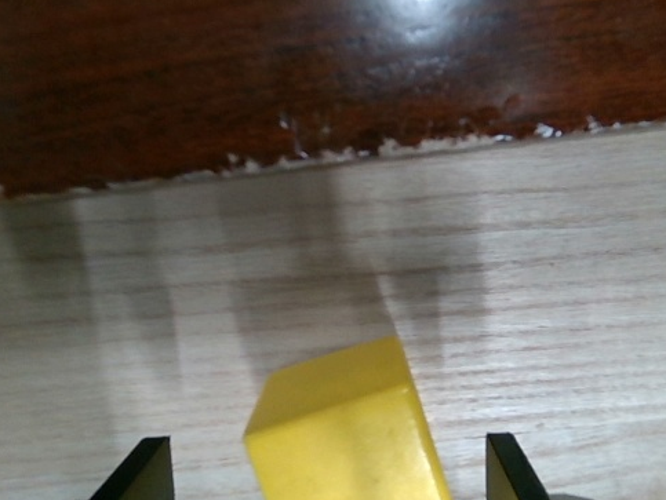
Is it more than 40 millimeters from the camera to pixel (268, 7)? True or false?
true
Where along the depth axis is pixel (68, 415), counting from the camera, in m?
The depth is 0.197 meters.
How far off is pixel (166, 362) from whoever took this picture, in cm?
Around 19.3 centimeters.
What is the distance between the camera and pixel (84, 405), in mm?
About 196 millimeters from the camera.
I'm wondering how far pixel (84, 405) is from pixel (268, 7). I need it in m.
Around 0.162 meters, point to point.
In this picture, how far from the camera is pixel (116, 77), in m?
Its depth is about 0.096 meters.
